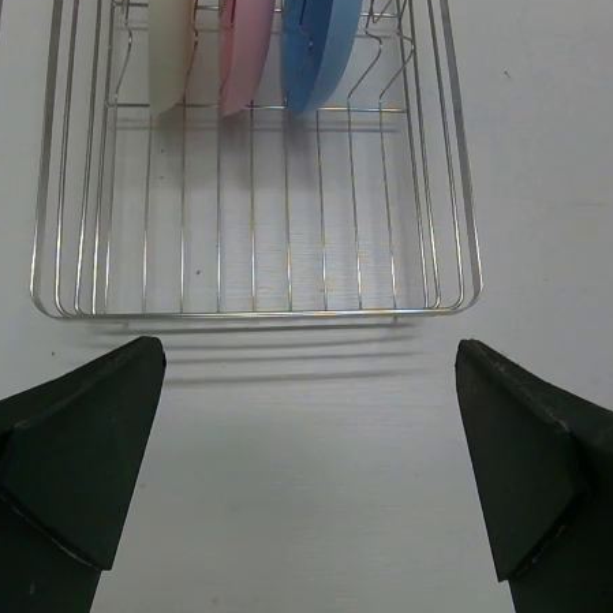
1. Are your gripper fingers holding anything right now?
No, nothing.
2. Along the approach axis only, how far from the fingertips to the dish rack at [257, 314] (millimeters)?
around 189 mm
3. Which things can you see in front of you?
I can see a metal wire rack, some colored plates standing in it, a pale surface and two dark gripper fingers.
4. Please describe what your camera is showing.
My camera looks down at a wire rack holding a few upright plates on a pale surface, with dark gripper fingers at both sides.
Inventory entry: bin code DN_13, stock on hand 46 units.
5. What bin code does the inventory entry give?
DN_13
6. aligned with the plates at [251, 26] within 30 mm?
no
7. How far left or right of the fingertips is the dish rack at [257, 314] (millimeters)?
left 53 mm
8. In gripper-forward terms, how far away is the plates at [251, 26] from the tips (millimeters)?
around 277 mm
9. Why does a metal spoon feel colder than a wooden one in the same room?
Metal conducts heat away from the hand faster than wood does.
